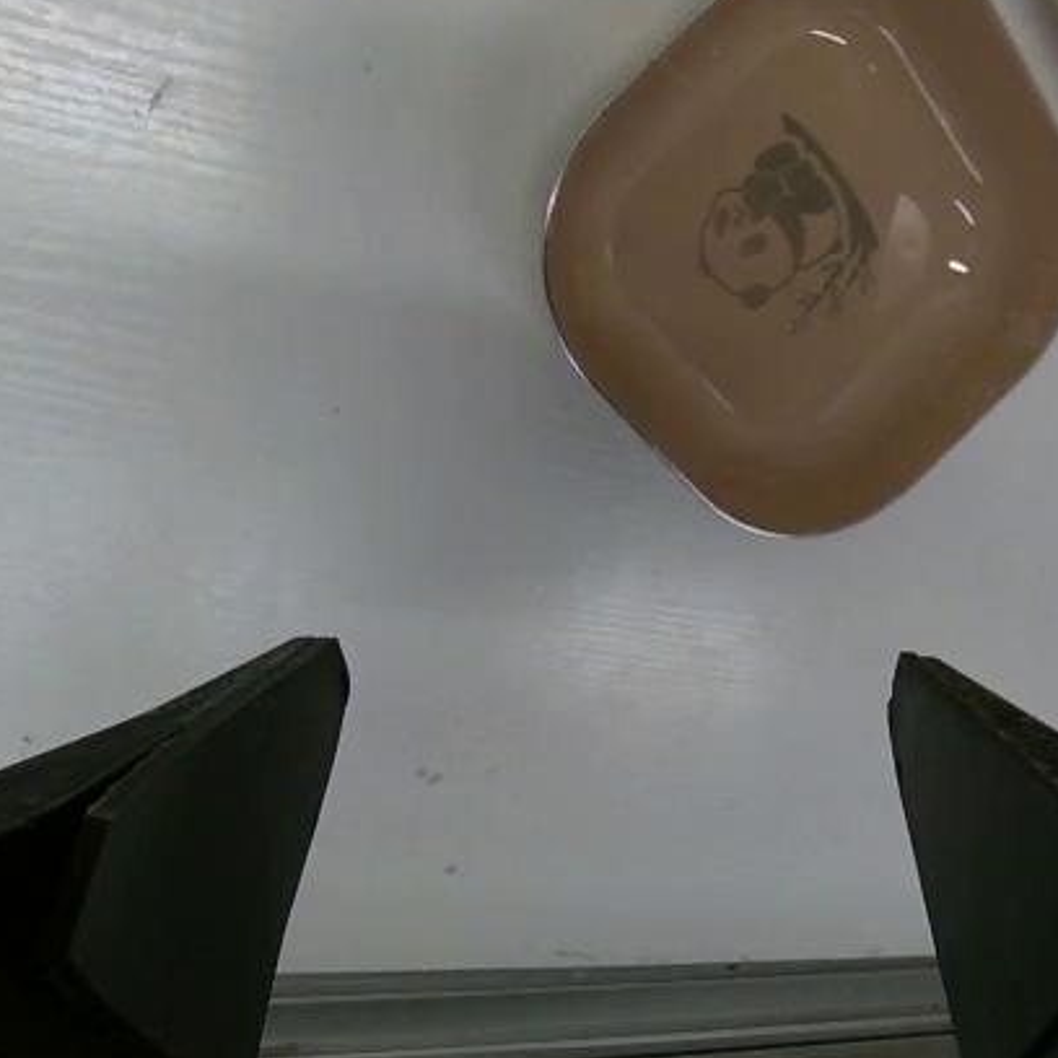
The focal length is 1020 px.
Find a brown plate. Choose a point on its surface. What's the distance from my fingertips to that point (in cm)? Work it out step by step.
Where the fingertips would meet: pixel (609, 668), depth ≈ 14.9 cm
Brown plate: pixel (815, 232), depth ≈ 30.5 cm
Forward = object depth − fingertip depth = 30.5 − 14.9 = 15.6 cm
Right of the fingertips ≈ 5.6 cm
Down from the fingertips ≈ -11.3 cm
Total distance = √(forward² + right² + down²) = √(15.6² + 5.6² + (-11.3)²) = 20.1 cm
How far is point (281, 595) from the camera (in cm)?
29.8
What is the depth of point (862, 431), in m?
0.327
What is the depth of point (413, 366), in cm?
28.5
